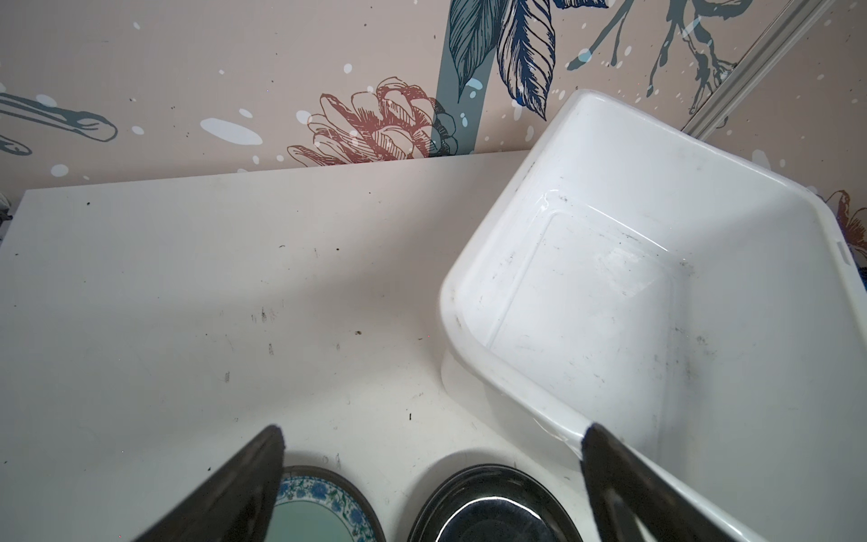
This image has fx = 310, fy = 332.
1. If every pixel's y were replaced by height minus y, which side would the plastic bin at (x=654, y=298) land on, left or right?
right
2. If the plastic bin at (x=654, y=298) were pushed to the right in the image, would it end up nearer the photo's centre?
no
